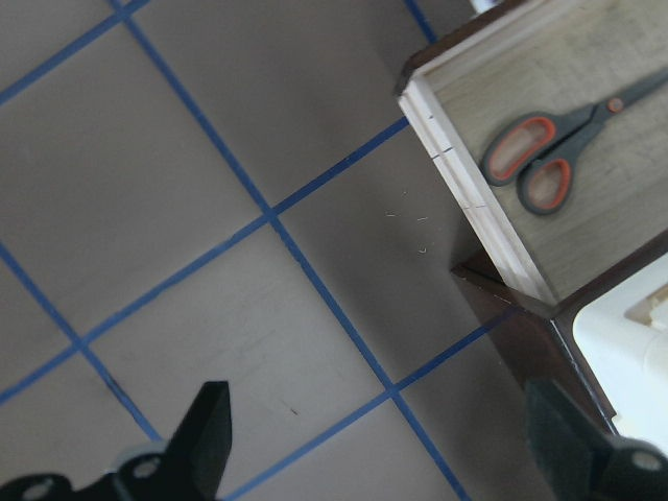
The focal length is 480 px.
(1) So is the spot at pixel (272,52) further from the camera than 110 centimetres, would you say?
Solution: No.
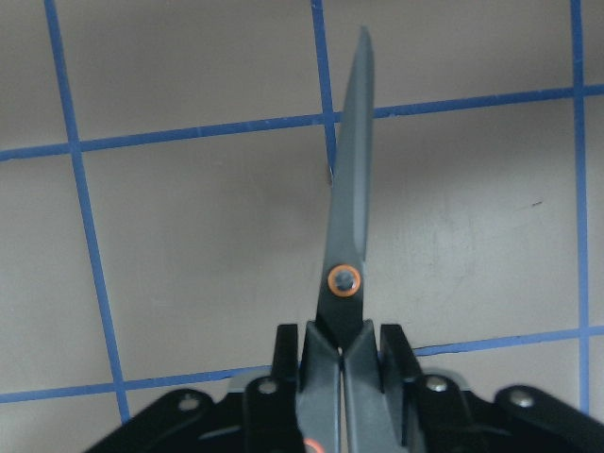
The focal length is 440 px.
(2) So is the spot at pixel (328,102) further from the camera than 80 centimetres, would you say?
Solution: No.
